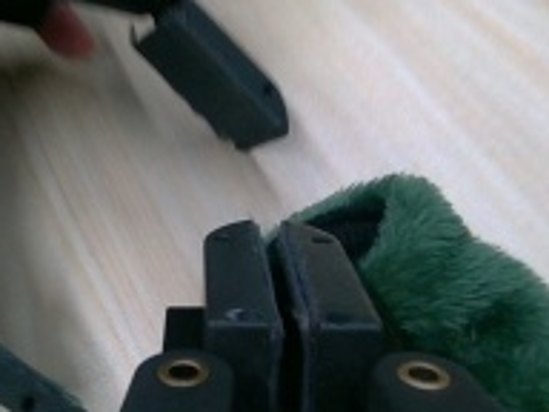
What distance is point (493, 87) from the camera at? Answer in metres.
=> 0.180
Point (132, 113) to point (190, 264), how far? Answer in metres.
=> 0.054
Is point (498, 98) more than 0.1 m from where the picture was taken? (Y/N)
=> Y
